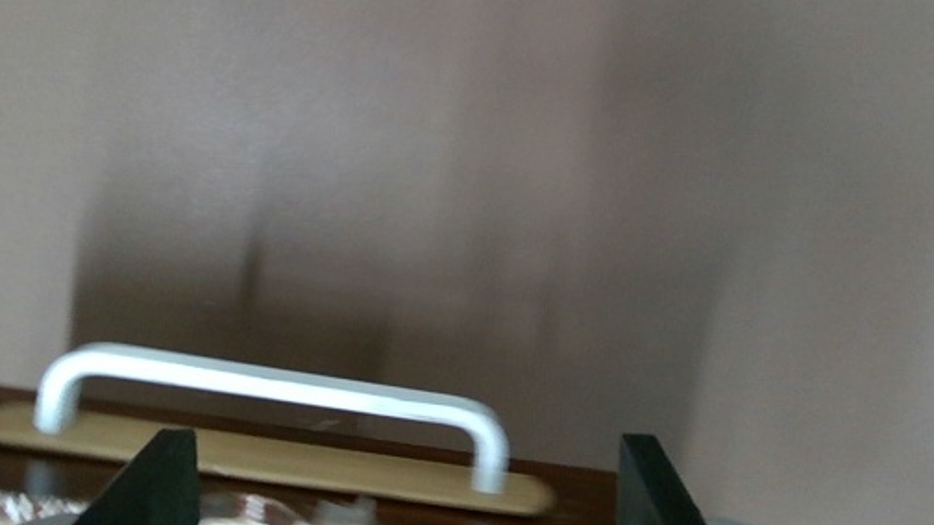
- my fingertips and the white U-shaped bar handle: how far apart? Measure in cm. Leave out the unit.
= 14.8
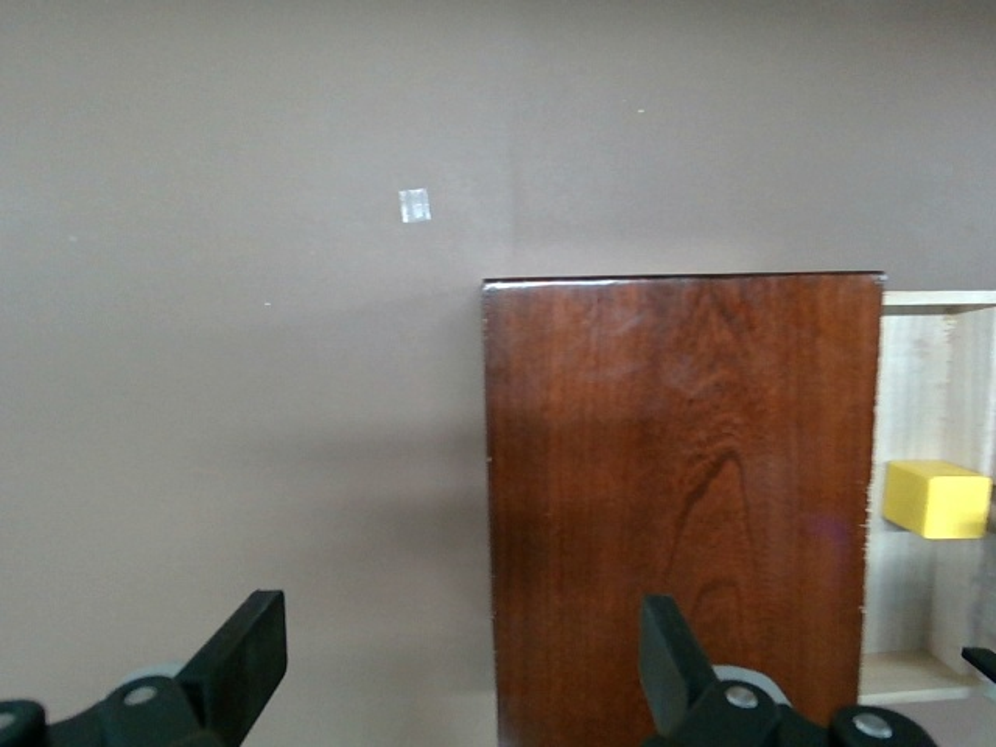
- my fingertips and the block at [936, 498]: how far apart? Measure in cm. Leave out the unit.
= 44.3
